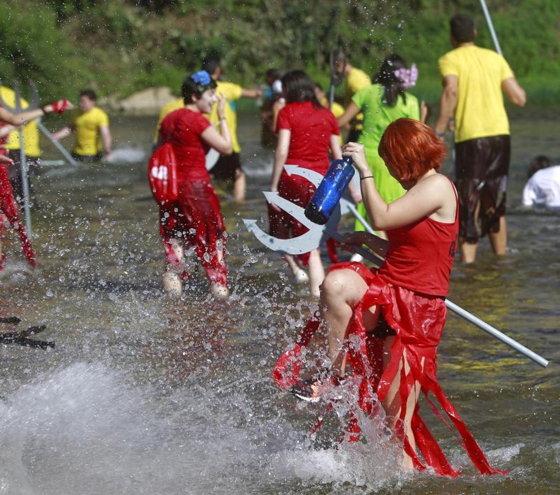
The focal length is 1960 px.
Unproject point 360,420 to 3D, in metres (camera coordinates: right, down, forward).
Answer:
(0.34, 0.73, 8.27)

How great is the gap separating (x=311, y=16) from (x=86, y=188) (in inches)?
1384

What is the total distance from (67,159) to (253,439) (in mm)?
19663

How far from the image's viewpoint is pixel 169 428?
9.10 metres

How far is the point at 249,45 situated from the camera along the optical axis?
57.4m

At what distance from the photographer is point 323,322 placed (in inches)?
331

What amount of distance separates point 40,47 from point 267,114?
456 inches

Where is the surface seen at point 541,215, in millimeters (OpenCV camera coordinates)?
(2809, -340, 21078)

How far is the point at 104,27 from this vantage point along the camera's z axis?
5594 cm

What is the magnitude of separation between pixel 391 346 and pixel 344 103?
11845 mm

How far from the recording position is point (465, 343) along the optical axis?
1212cm

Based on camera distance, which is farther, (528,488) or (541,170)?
(541,170)

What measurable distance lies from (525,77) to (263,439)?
174 ft

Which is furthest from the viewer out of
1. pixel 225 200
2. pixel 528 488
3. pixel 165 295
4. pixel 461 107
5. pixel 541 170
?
pixel 225 200

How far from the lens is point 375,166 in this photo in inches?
578

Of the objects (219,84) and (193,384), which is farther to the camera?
(219,84)

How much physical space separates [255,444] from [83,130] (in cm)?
1802

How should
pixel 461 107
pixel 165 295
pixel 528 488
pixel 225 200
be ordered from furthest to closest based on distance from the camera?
pixel 225 200
pixel 461 107
pixel 165 295
pixel 528 488

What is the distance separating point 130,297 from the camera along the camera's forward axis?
13.5 meters

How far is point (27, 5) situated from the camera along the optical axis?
39937mm

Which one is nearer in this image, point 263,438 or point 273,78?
point 263,438

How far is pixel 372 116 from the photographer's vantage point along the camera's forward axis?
49.5ft

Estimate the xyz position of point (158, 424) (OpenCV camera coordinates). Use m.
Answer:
(-0.57, 0.83, 9.14)
